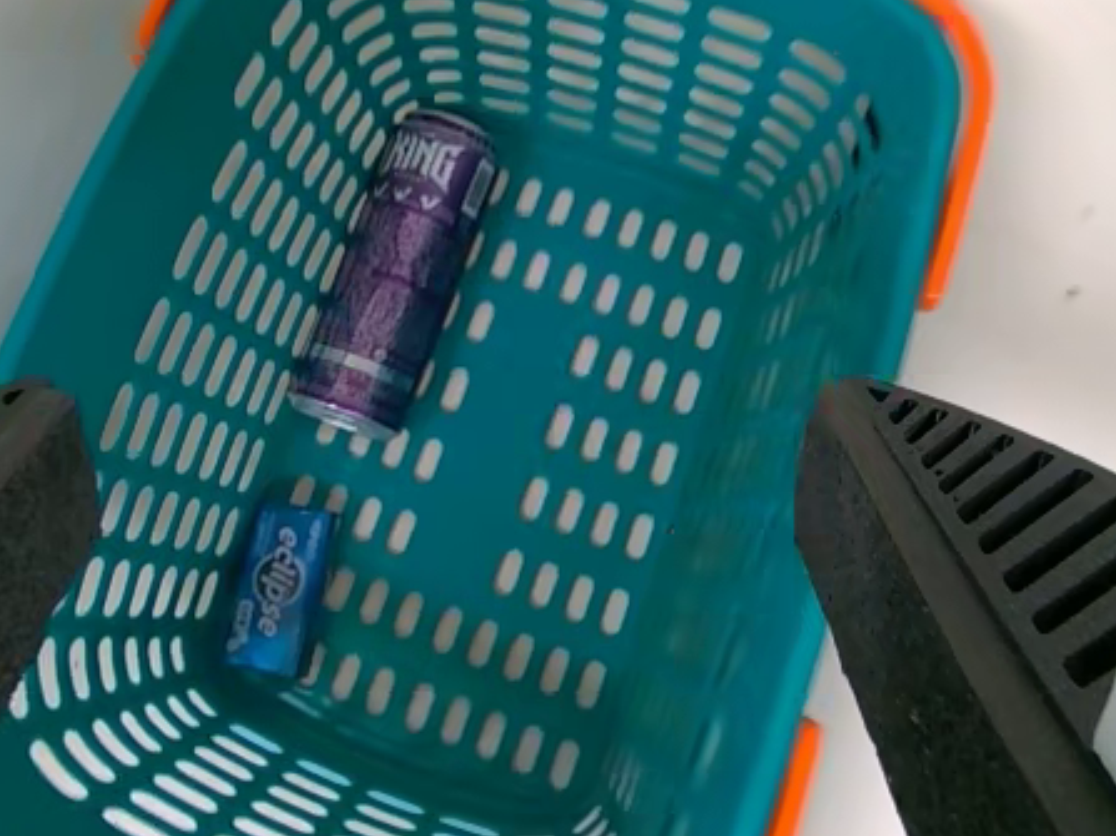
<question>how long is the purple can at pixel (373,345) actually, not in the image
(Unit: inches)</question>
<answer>6</answer>
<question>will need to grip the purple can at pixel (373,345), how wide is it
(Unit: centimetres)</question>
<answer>5</answer>
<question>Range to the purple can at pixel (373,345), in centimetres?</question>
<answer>44</answer>
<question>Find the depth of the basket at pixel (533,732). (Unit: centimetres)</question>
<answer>45</answer>
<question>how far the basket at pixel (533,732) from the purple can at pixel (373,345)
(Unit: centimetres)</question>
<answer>19</answer>
